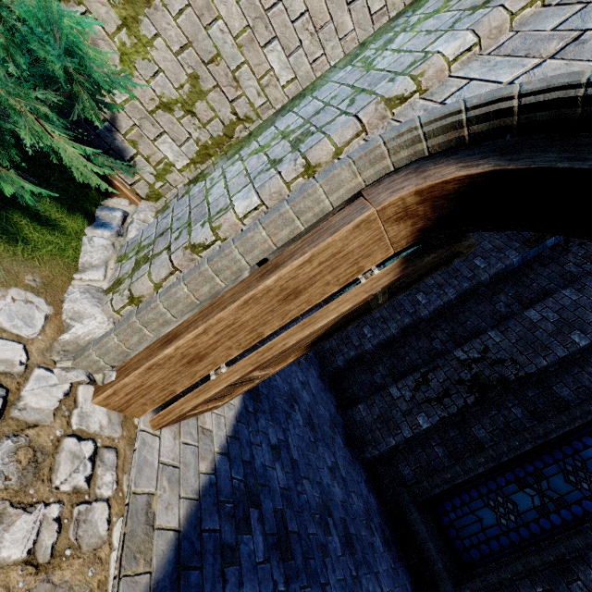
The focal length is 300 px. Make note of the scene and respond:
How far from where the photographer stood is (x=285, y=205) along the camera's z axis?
155 cm

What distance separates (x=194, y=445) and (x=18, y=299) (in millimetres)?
1569

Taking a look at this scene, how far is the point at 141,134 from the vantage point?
127 inches

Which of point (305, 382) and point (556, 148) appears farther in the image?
point (305, 382)

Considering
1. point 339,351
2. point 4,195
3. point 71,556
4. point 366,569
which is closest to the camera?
point 71,556

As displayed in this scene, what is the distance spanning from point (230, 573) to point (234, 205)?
8.05ft

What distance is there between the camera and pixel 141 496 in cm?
176

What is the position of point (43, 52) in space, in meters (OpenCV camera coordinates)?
(-1.56, -1.50, 1.82)

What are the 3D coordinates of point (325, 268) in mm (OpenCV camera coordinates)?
(164, -153, 1665)

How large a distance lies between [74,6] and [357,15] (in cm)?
263

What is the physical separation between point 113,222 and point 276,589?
3.49 metres

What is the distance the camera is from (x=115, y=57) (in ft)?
9.18

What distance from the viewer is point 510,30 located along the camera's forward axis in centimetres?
163

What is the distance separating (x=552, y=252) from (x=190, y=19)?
299 inches

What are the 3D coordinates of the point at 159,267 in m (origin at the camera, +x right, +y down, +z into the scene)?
(-0.94, -0.19, 2.04)

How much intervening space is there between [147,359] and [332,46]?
3619mm

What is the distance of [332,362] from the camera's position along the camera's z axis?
7277mm

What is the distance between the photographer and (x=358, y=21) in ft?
10.2

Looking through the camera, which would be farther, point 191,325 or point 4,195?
point 4,195

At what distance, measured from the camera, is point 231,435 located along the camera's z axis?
111 inches

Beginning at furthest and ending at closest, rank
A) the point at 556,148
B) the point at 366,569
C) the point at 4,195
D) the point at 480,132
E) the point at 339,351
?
the point at 339,351
the point at 366,569
the point at 4,195
the point at 480,132
the point at 556,148

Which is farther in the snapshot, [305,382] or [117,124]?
[305,382]

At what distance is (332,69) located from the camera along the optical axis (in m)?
3.18
